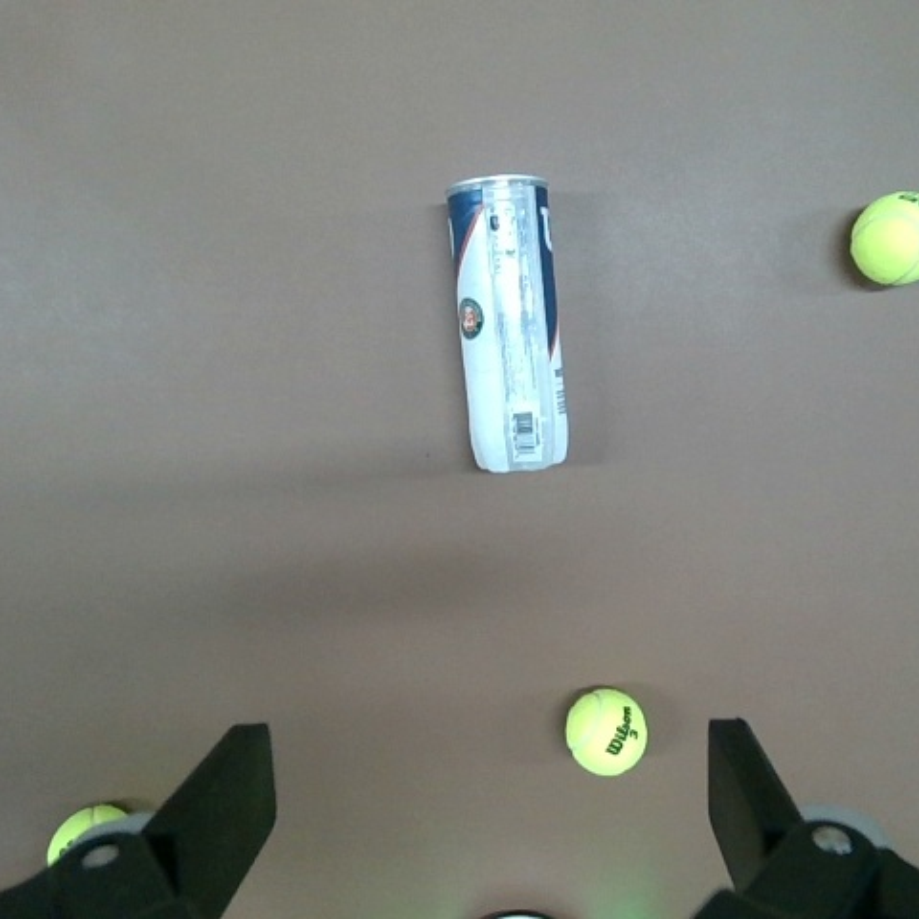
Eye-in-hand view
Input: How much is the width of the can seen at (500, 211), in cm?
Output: 7.3
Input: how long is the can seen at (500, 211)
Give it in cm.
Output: 20.4
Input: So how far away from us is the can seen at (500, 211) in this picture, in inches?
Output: 20.1
